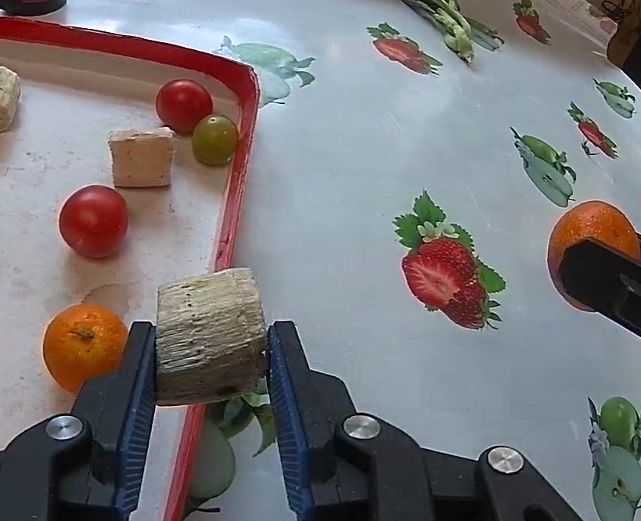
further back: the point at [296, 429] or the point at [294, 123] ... point at [294, 123]
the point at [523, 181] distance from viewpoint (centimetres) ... 37
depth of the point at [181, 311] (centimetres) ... 12
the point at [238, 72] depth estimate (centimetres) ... 28
